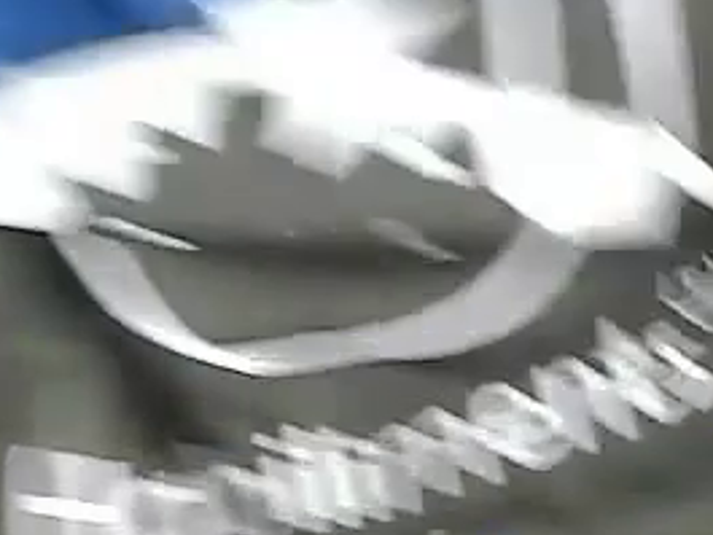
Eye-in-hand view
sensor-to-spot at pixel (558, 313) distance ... 23.7 centimetres
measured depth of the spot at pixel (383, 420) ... 24.4 centimetres
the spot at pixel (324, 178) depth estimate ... 24.8 centimetres
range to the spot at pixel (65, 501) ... 25.9 centimetres
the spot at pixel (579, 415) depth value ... 23.5 centimetres
